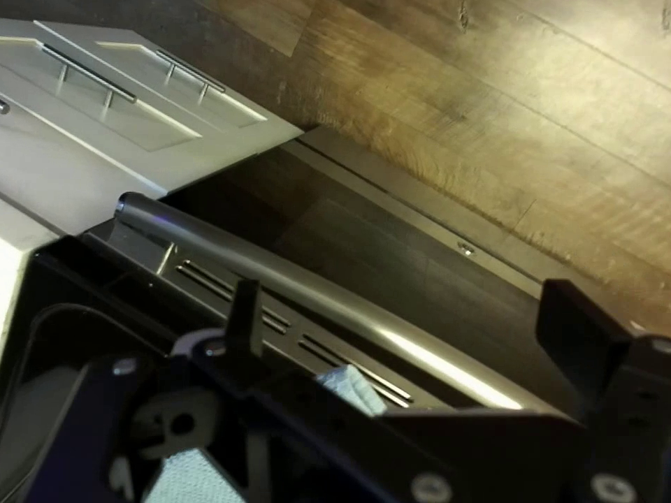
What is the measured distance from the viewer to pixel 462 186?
120.0 centimetres

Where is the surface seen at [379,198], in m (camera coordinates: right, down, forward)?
(0.079, -0.097, 0.931)

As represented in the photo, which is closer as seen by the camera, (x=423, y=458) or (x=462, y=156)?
(x=423, y=458)

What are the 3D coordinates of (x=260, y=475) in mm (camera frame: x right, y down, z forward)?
(-15, 43, 99)

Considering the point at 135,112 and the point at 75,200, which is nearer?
the point at 75,200

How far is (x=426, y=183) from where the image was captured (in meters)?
1.22

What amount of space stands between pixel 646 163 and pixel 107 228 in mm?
1097

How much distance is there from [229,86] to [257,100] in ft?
0.26

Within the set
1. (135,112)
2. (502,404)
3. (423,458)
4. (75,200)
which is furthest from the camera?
(135,112)

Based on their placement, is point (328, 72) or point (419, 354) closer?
point (419, 354)

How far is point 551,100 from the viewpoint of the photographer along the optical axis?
1111 millimetres

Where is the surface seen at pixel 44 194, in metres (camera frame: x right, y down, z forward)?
(-0.264, -0.052, 0.452)

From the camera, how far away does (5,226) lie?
37.8 centimetres

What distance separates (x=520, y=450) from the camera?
89mm

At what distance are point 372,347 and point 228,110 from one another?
695 mm

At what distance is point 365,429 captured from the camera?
8.3 centimetres

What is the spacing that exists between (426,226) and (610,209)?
1.610 feet

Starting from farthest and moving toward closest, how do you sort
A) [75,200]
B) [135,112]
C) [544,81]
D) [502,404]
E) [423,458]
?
[544,81], [135,112], [75,200], [502,404], [423,458]

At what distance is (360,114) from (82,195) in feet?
2.70

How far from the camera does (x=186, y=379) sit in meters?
0.11

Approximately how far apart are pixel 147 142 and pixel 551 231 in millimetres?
909

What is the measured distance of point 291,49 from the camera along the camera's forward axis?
3.880 feet

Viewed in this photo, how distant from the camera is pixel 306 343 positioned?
0.43m
